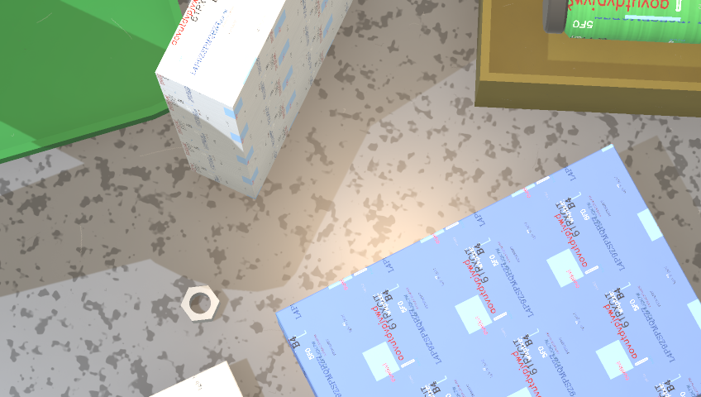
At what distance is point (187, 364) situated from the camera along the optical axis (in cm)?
151.4

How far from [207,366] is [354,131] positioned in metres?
0.214

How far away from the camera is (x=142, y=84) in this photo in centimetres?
155.8

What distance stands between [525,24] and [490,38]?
3.0 centimetres

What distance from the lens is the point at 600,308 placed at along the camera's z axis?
1.466 metres

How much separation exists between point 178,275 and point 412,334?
0.193 m

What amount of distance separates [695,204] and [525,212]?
0.147m

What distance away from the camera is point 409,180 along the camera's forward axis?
1.543 metres

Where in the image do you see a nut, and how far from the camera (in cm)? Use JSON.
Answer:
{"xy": [196, 293], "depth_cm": 151.2}

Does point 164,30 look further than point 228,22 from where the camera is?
Yes

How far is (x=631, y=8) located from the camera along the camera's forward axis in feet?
4.916

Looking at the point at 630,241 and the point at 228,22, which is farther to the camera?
the point at 630,241

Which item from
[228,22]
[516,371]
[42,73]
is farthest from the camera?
[42,73]

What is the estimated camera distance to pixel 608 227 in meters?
1.479

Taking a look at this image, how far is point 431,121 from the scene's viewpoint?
1.553 metres

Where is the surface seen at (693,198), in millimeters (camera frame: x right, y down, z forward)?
(264, 0, 1539)

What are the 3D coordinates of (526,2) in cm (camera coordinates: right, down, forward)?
(13.9, -15.4, 157.0)

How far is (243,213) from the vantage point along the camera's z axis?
5.047ft
